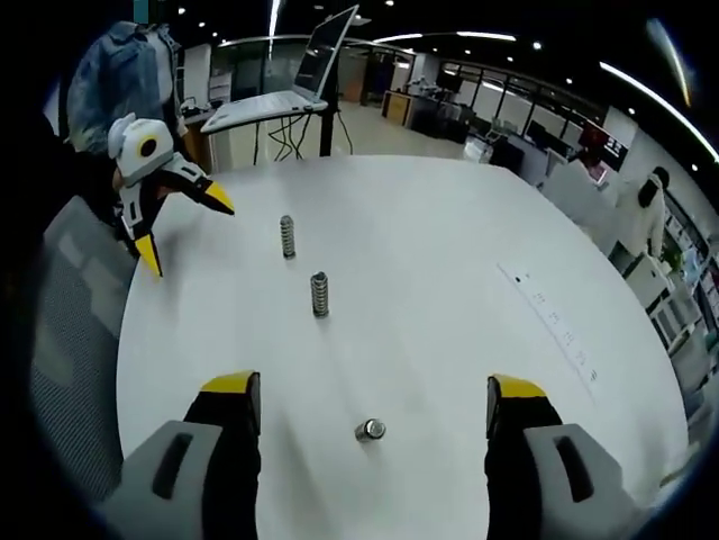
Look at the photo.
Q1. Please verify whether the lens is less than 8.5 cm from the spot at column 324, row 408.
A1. nope

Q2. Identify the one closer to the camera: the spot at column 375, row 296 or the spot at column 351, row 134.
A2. the spot at column 375, row 296

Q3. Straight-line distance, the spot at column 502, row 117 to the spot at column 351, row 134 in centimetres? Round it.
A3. 387 cm

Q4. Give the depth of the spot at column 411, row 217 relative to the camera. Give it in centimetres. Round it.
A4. 40 cm

